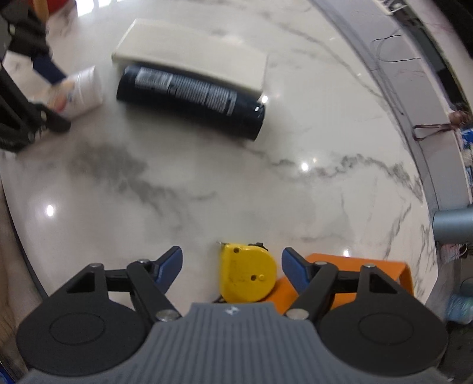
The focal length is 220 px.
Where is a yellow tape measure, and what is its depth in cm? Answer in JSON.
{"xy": [247, 275], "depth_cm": 17.7}
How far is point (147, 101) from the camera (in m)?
0.17
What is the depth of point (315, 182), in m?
0.23
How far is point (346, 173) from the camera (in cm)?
25.2
